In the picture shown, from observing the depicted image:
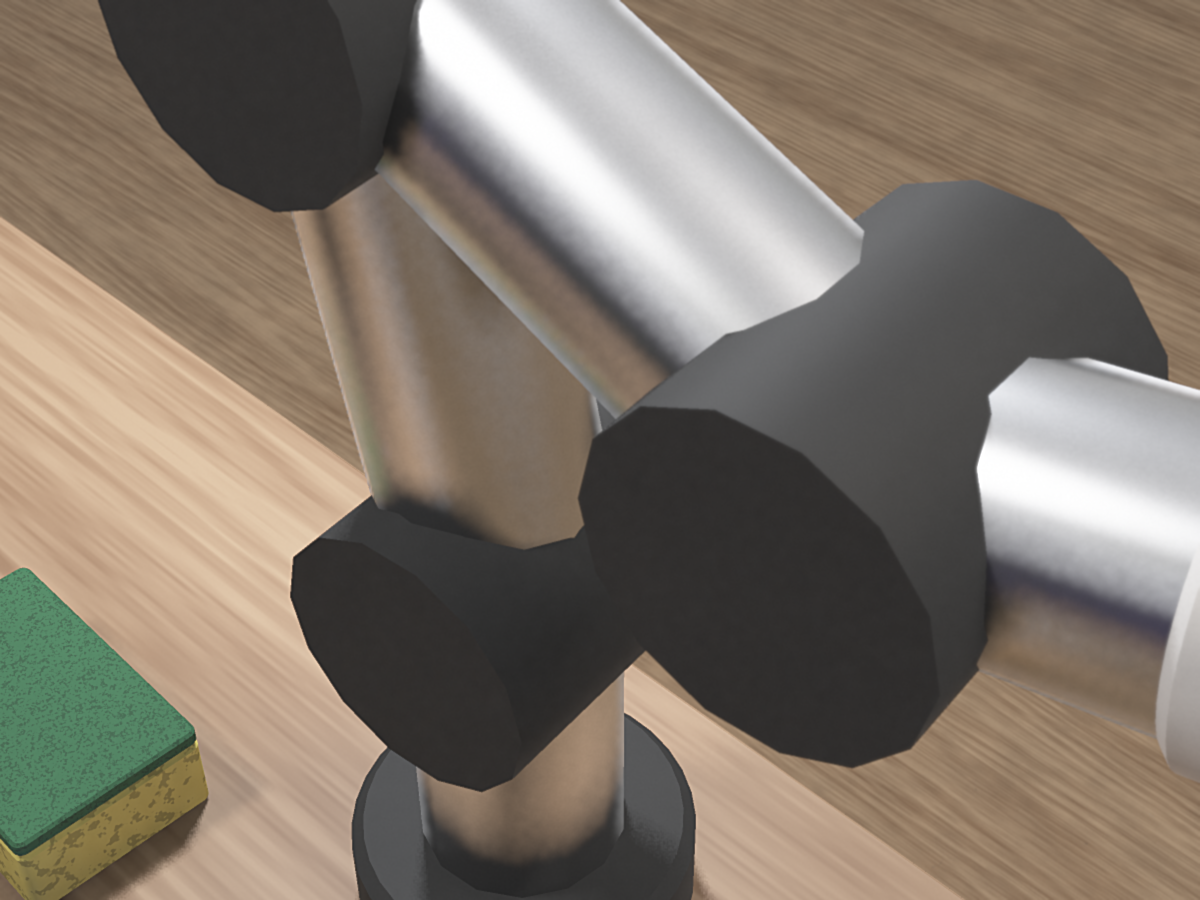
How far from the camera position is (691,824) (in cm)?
60.7

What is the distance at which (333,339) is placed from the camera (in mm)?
473

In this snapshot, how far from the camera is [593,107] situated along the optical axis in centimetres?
38.5

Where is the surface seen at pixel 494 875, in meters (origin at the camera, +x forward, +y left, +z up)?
(0.580, 0.031, -0.124)

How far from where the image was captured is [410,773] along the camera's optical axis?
0.62 m

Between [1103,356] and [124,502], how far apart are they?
1.565 ft

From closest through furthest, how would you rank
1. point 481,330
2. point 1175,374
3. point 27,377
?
point 481,330 < point 27,377 < point 1175,374

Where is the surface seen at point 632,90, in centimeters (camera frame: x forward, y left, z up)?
(38.8, -0.6, 7.0)

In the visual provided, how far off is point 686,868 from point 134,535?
268 mm

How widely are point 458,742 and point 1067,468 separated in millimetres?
220

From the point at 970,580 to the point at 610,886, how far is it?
0.898 feet

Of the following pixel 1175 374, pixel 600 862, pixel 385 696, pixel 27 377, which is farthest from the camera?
pixel 1175 374

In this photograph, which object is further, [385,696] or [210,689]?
[210,689]

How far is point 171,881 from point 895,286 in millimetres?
367

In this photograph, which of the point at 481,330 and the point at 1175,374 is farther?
the point at 1175,374

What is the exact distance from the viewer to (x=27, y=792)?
0.61 m

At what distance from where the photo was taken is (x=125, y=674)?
64.9cm

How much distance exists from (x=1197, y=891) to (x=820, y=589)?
1498 millimetres

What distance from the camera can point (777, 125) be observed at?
2606mm

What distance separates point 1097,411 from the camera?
0.35 metres

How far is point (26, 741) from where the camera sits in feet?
2.06

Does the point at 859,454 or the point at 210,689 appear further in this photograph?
the point at 210,689

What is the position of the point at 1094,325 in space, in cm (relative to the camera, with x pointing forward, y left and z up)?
(37.3, -9.3, 2.3)
